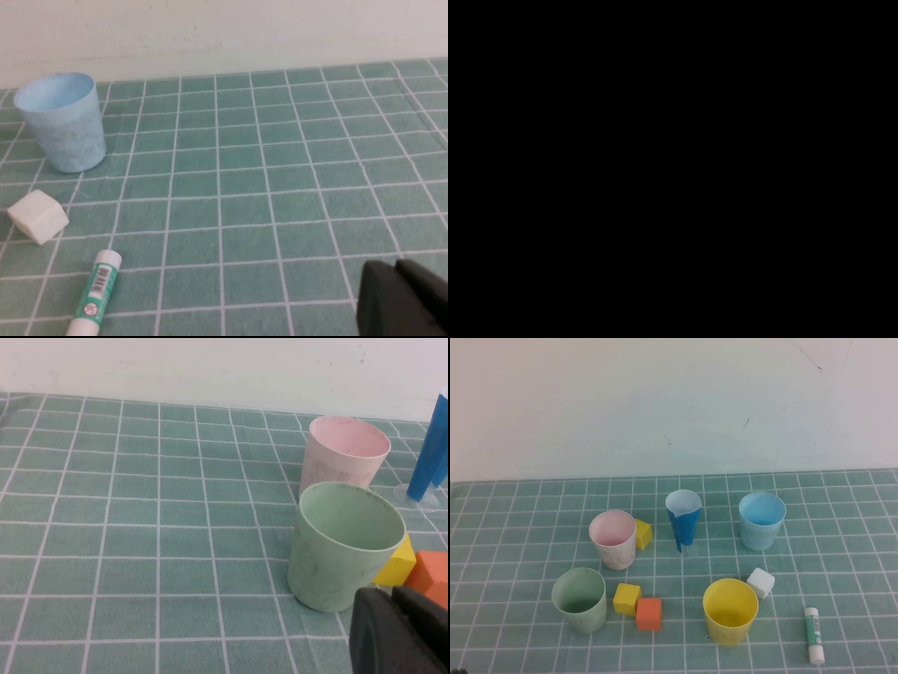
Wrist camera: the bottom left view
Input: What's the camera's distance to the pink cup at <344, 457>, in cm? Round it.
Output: 40 cm, roughly.
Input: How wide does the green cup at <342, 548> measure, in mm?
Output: About 74 mm, judging by the image.
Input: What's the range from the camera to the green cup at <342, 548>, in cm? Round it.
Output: Approximately 30 cm.
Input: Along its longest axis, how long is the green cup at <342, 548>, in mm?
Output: Maybe 107 mm.
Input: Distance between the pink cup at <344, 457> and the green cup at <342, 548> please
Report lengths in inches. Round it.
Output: Around 5 in, point to point.
